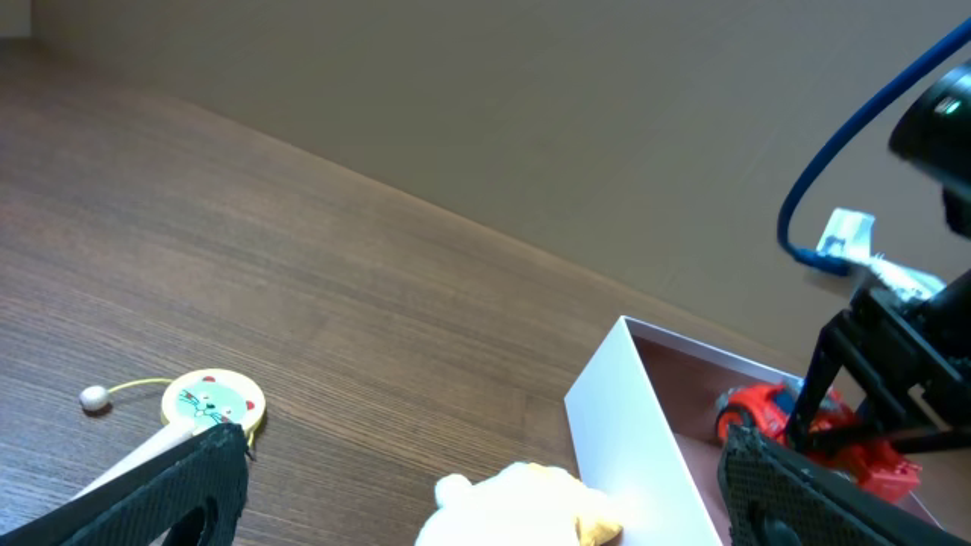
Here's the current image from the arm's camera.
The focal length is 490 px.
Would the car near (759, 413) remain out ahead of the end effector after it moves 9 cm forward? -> Yes
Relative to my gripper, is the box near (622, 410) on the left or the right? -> Right
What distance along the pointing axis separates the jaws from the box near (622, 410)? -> 16.7 cm
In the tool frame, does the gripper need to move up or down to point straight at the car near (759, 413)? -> Down
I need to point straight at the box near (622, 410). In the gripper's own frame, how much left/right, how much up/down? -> Right 8.4 cm / down 13.8 cm
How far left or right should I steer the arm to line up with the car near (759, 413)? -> Right 18.1 cm
